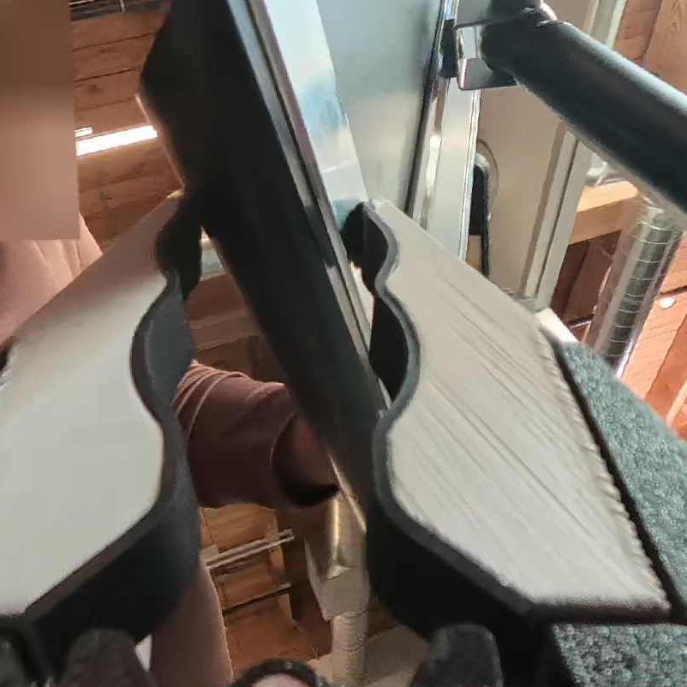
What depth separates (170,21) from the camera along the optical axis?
9.5 cm

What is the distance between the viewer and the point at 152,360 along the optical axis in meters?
0.094

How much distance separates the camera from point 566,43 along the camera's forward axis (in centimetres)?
21.2

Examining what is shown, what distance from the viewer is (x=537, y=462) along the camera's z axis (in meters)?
0.082

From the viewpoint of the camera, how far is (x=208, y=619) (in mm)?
397

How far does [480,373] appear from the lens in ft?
0.306

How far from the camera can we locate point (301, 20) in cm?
11.1

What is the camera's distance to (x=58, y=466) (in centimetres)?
7.6
